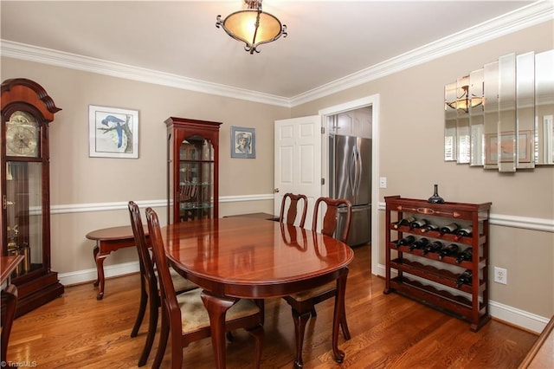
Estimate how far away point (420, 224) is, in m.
2.520
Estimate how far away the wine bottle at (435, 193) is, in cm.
236.7
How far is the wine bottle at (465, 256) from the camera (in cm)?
221.1
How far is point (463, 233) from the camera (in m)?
2.205
